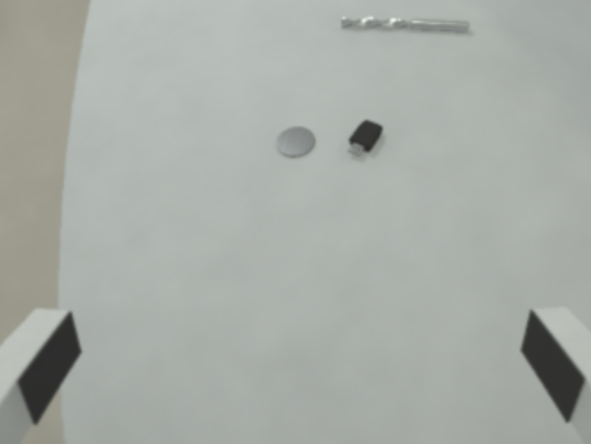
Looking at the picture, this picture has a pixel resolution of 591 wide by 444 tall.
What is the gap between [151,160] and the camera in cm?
30.7

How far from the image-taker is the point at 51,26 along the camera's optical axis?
169.6cm

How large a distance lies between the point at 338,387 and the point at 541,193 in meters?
0.159

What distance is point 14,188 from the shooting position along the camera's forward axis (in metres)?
1.230

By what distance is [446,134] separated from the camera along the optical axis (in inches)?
11.25

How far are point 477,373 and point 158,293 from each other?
0.556 ft

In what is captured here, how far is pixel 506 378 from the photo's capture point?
0.205 metres

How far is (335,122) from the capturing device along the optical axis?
30.2cm

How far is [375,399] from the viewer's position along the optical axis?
210mm

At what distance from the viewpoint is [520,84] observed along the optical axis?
11.87 inches

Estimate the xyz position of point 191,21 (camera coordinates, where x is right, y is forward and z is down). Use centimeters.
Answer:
(-9.1, 39.0, -17.4)

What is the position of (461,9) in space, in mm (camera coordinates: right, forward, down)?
(135, 353, -174)
